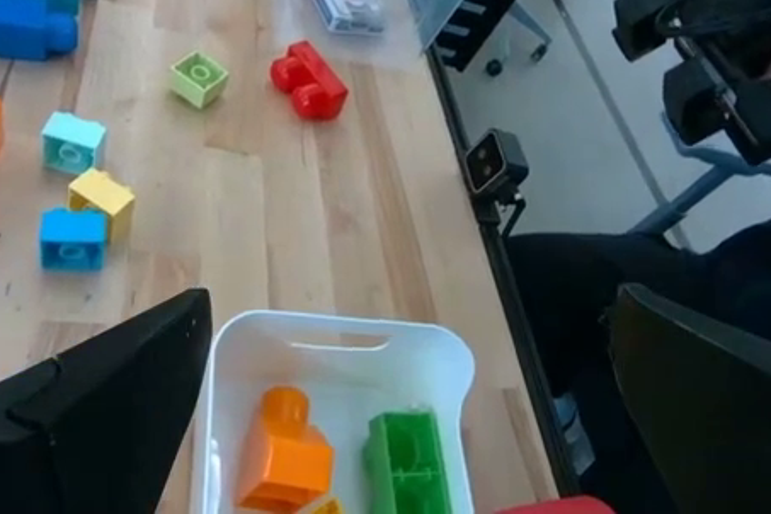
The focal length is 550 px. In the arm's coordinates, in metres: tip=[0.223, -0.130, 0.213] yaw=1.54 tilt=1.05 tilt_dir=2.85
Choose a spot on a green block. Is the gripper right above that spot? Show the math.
Green block: pixel (407, 460)
Going straight down, the gripper lands at: (199, 500)
Error right in the picture ≈ 0.100 m
Error up in the picture ≈ 0.020 m
Picture right, in the arm's axes = (cos(yaw), sin(yaw)) = (cos(1.54), sin(1.54)) = (0.031, 1.000)
Picture up, in the arm's axes = (-sin(yaw), cos(yaw)) = (-1.000, 0.031)
Move = error right × picture right + error up × picture up = 0.100 × (0.031, 1.000) + 0.020 × (-1.000, 0.031) = (-0.017, 0.101) m
Target = tip + move = (0.223, -0.130) + (-0.017, 0.101) = (0.206, -0.029) m
Distance to move = √((-0.017)² + 0.101²) = 0.102 m
Lined up (within 0.02 m)? 0.102 ≥ 0.02, so no
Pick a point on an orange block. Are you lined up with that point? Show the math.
Orange block: pixel (281, 446)
Going straight down, the gripper lands at: (199, 500)
Error right in the picture ≈ 0.022 m
Error up in the picture ≈ 0.013 m
Picture right, in the arm's axes = (cos(yaw), sin(yaw)) = (cos(1.54), sin(1.54)) = (0.031, 1.000)
Picture up, in the arm's axes = (-sin(yaw), cos(yaw)) = (-1.000, 0.031)
Move = error right × picture right + error up × picture up = 0.022 × (0.031, 1.000) + 0.013 × (-1.000, 0.031) = (-0.012, 0.022) m
Target = tip + move = (0.223, -0.130) + (-0.012, 0.022) = (0.211, -0.108) m
Distance to move = √((-0.012)² + 0.022²) = 0.025 m
Lined up (within 0.02 m)? 0.025 ≥ 0.02, so no
